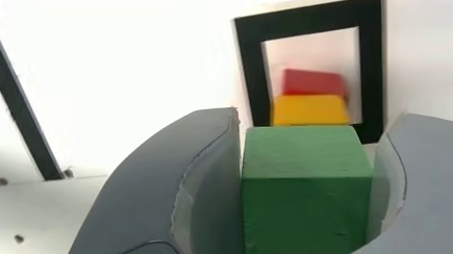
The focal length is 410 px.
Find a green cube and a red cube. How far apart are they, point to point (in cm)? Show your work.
Green cube: pixel (293, 185), depth ≈ 11.8 cm
Red cube: pixel (299, 81), depth ≈ 27.6 cm
Gap in the image plane ≈ 6.2 cm
Depth gap = 27.6 − 11.8 = 15.8 cm
Straight-line distance = √(gap in the image plane² + depth gap²) = √(6.2² + 15.8²) = 17.0 cm
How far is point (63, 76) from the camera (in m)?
0.30
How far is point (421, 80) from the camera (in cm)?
27.7
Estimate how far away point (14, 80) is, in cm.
30.7
